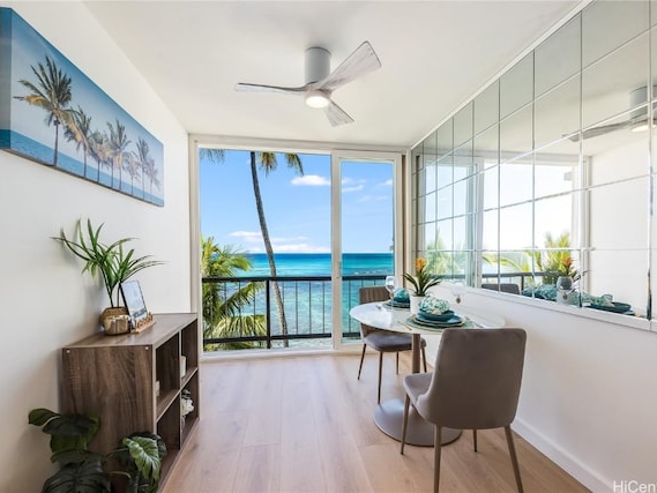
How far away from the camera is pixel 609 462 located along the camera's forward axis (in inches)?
54.1

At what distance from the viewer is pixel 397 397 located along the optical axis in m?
2.42

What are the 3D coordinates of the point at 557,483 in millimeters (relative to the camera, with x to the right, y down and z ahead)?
(1186, 1226, 1508)

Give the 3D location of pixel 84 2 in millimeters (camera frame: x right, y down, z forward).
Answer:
(-1203, -1206, 1525)

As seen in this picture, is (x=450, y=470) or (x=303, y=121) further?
(x=303, y=121)

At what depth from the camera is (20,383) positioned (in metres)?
1.16

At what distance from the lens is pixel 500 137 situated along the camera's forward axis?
7.05ft

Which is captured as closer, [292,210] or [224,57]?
[224,57]

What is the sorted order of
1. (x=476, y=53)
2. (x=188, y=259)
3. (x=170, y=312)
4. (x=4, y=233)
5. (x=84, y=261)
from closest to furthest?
(x=4, y=233) → (x=84, y=261) → (x=476, y=53) → (x=170, y=312) → (x=188, y=259)

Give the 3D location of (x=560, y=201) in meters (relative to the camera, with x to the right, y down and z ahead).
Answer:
(1.33, -0.26, 1.66)

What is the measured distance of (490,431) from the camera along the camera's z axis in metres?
1.98

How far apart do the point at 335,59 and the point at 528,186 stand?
1.50 m

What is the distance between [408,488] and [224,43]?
8.75ft

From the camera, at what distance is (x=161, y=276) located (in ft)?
8.03

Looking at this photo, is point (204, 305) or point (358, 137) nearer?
point (358, 137)

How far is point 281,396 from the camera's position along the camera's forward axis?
2493 millimetres

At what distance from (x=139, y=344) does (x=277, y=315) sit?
4688 millimetres

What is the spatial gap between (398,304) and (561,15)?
6.44ft

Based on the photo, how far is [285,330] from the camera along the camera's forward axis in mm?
5864

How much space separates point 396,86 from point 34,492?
2961 mm

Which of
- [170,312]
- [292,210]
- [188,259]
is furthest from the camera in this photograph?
[292,210]

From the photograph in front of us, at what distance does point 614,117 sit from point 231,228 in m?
8.45

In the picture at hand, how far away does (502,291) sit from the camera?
2111 millimetres
